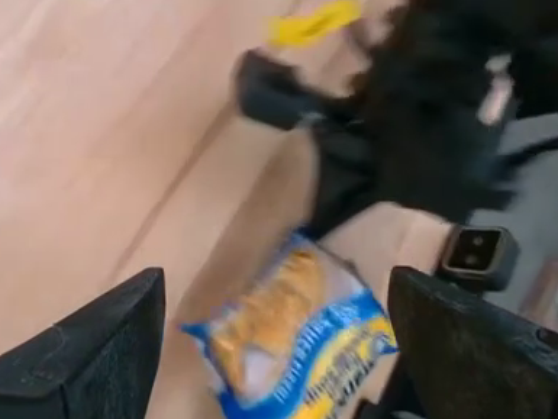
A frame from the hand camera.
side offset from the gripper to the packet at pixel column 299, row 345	right: 1.0 inches
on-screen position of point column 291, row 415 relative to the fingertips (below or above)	below
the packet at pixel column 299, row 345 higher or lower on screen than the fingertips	lower
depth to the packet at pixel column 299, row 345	10.8 inches
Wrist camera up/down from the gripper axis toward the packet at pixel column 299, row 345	down
